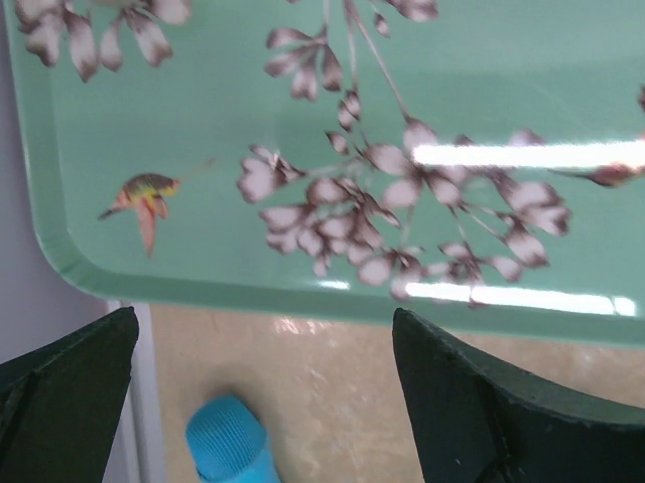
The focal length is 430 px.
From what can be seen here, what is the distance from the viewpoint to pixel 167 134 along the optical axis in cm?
24.1

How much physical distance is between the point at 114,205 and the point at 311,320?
5.53 inches

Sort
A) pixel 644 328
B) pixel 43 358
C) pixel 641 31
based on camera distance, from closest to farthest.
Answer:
pixel 43 358 < pixel 641 31 < pixel 644 328

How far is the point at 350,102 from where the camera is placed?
0.754 feet

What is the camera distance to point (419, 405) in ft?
0.397

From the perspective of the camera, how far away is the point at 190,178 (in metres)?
0.247

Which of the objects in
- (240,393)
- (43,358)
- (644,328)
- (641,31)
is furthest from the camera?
(240,393)

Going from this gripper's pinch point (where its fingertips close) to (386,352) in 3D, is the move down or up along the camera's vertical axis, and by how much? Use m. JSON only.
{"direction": "down", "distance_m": 0.044}

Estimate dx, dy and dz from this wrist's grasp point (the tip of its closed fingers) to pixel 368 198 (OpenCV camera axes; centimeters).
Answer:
(4.5, -4.9, 9.6)

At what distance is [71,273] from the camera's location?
10.08 inches

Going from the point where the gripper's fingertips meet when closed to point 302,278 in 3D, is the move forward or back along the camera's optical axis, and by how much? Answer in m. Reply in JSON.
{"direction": "forward", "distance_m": 0.112}

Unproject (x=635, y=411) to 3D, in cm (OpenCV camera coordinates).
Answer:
(4.8, 2.6, 7.0)

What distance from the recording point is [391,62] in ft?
0.732

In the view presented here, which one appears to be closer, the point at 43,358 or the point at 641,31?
the point at 43,358

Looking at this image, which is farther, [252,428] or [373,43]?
[252,428]

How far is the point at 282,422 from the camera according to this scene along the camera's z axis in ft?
0.956

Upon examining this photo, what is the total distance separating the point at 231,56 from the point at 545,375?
0.260 metres

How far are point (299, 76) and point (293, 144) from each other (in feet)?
0.115

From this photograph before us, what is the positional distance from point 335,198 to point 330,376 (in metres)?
0.117

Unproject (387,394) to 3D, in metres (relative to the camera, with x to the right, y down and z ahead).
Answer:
(0.041, 0.099, 0.280)

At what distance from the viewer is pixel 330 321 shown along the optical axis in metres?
0.269

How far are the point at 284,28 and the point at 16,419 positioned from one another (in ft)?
0.683

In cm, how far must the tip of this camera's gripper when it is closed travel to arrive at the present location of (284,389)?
15.6

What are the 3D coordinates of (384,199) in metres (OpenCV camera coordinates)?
(0.034, -0.023, 0.242)

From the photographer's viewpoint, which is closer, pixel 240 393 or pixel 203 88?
pixel 203 88

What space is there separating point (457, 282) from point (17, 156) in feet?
0.867

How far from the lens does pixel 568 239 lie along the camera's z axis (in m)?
0.242
